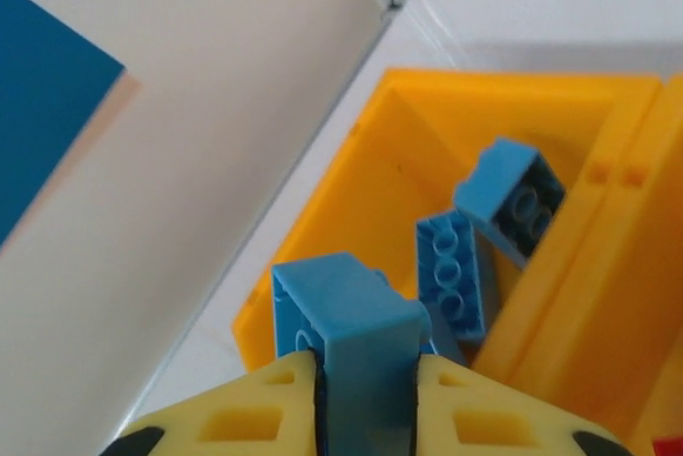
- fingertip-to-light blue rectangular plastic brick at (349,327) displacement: left 0.3 centimeters, up 2.0 centimeters and back 0.7 centimeters
